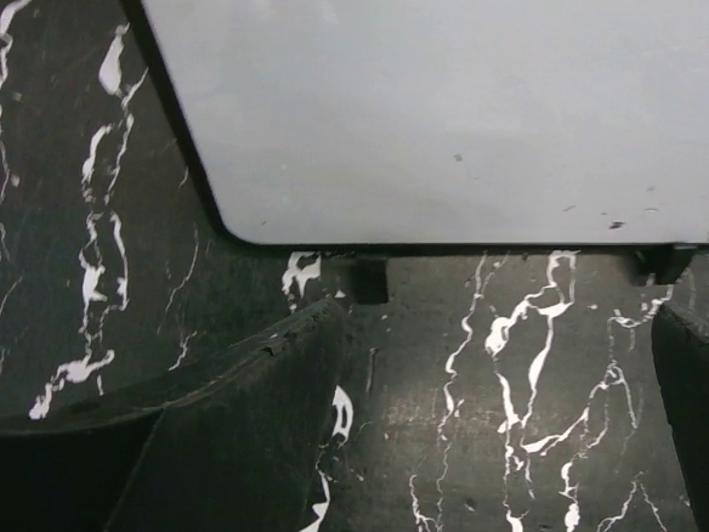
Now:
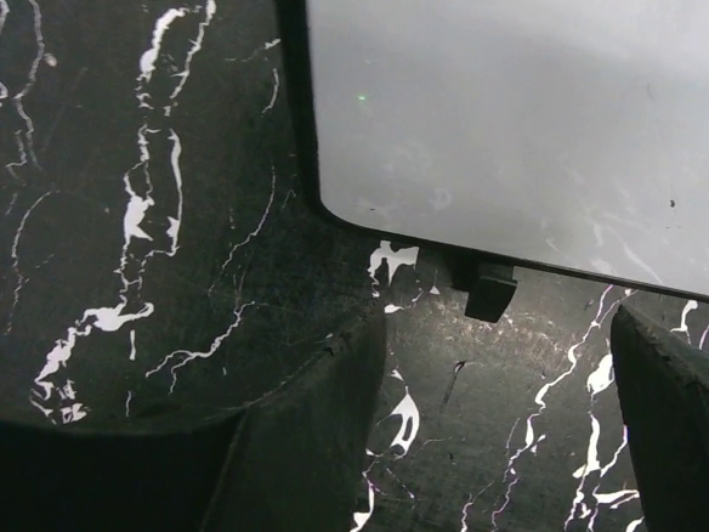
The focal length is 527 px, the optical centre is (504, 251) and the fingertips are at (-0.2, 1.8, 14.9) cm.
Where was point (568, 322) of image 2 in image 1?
[455, 298]
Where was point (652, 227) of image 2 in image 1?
[457, 185]
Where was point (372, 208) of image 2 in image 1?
[263, 222]
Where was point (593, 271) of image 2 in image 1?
[443, 242]
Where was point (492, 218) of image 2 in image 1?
[350, 208]
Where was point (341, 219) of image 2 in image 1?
[244, 240]
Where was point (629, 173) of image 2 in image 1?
[418, 135]
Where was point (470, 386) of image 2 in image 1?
[388, 369]
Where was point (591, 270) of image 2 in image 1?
[442, 241]
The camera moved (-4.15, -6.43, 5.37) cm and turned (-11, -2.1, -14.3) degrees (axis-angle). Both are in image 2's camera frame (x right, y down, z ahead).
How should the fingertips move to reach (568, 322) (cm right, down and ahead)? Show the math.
Match in image 1: (455, 298)
Lens distortion: small
With the camera's turn undone = (455, 298) rotated by (11, 2.1, 14.3) degrees = (477, 186)
Disparity in y = 186 - 322 = -136 px
Pixels from centre = 186 - 251 = -65 px
Depth = (focal length * move down - pixels from centre * move ahead) / disparity = (527 * (-6.43) - (-65) * 5.37) / (-136) = (-3388.61 - (-349.05)) / (-136) = -3039.56 / (-136) = 22.3 cm
Right of the camera = (x - centre x) * depth / focal length = (568 - 504) * 22.3 / 527 = 2.7 cm
Down from the camera = (y - centre y) * depth / focal length = (322 - 251) * 22.3 / 527 = 3.0 cm
Offset = (right, down, depth) - fingertips = (2.7, 3.0, 22.3) - (-0.2, 1.8, 14.9) = (2.9, 1.2, 7.4) cm
Would the fingertips close on that exact spot? no
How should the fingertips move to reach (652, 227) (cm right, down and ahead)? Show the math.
Match in image 1: (457, 185)
Lens distortion: small
With the camera's turn undone = (457, 185) rotated by (11, 2.1, 14.3) degrees = (506, 72)
Disparity in y = 72 - 227 = -155 px
Pixels from centre = 72 - 251 = -179 px
Depth = (focal length * move down - pixels from centre * move ahead) / disparity = (527 * (-6.43) - (-179) * 5.37) / (-155) = (-3388.61 - (-961.23)) / (-155) = -2427.38 / (-155) = 15.7 cm
Right of the camera = (x - centre x) * depth / focal length = (652 - 504) * 15.7 / 527 = 4.4 cm
Down from the camera = (y - centre y) * depth / focal length = (227 - 251) * 15.7 / 527 = -0.7 cm
Offset = (right, down, depth) - fingertips = (4.4, -0.7, 15.7) - (-0.2, 1.8, 14.9) = (4.6, -2.5, 0.8) cm
Would the fingertips close on that exact spot? no
